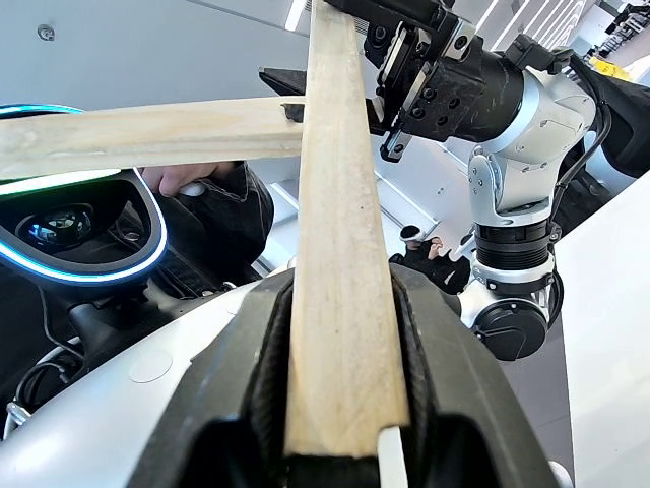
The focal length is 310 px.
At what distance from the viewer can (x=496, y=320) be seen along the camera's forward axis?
0.987 ft

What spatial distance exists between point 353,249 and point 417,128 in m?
0.138

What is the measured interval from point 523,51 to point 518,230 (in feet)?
0.478

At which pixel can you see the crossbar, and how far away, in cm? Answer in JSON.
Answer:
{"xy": [152, 131], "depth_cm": 14.1}

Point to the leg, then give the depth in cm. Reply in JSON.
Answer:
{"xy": [340, 254], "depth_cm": 7.6}

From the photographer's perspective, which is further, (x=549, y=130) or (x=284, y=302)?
(x=549, y=130)

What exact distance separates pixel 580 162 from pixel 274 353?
0.327 m

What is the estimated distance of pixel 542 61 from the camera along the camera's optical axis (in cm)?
18.8

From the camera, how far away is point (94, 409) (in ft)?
0.476

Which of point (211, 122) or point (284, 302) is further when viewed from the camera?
point (211, 122)

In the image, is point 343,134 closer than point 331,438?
No

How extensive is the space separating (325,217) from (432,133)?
0.140m

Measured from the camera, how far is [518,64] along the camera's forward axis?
0.610 ft

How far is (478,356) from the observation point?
0.061m

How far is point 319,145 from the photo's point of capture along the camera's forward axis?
0.323 ft

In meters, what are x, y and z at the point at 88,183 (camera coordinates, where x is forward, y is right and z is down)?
(0.216, -0.175, -0.052)

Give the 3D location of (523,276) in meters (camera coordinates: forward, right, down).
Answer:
(0.293, 0.175, 0.017)

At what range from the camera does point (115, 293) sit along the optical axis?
0.204 meters

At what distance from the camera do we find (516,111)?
0.199 m
